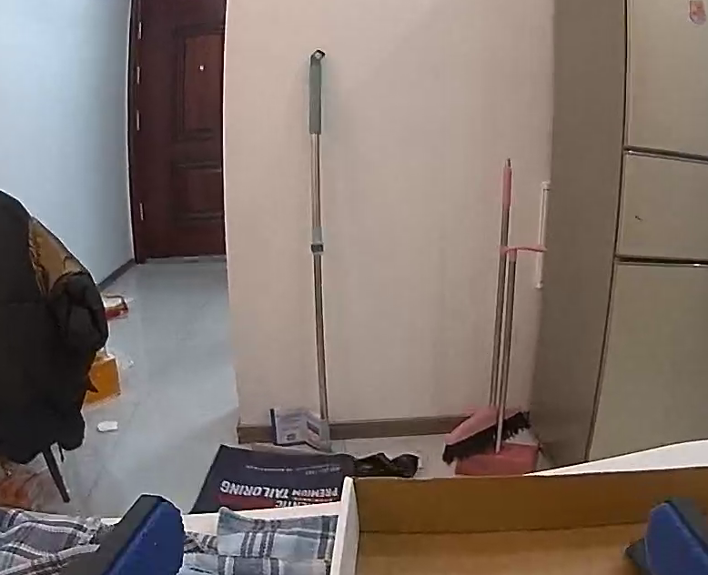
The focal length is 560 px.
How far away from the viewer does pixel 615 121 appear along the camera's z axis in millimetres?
1135

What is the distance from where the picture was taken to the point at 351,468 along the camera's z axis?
1.586 metres

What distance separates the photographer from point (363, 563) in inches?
10.60

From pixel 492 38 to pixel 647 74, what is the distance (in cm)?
55.1

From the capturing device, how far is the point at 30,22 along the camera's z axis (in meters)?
2.348

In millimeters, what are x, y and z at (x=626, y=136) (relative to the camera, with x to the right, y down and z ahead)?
(584, -342, 1090)

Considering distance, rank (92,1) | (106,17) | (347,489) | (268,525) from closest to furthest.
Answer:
1. (347,489)
2. (268,525)
3. (92,1)
4. (106,17)

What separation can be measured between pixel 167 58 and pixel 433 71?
310.1cm

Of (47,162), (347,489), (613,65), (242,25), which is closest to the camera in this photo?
(347,489)

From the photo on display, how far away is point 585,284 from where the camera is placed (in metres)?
1.337

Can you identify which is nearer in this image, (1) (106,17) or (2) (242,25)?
(2) (242,25)

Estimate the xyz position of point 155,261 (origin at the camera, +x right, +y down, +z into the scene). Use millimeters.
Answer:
(-1570, -223, 4224)

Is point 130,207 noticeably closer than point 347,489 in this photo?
No

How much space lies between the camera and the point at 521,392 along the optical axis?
1743 mm

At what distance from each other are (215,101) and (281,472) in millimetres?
3171

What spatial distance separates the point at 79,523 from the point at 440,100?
1.463 meters

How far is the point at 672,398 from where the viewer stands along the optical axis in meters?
1.263

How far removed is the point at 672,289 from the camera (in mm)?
1179

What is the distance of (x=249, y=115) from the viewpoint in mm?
1513

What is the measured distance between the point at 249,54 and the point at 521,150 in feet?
2.726

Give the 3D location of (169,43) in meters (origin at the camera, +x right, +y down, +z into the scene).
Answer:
(-1.435, -1.872, 3.835)

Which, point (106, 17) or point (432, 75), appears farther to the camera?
point (106, 17)

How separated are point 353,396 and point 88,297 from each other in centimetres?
87.0
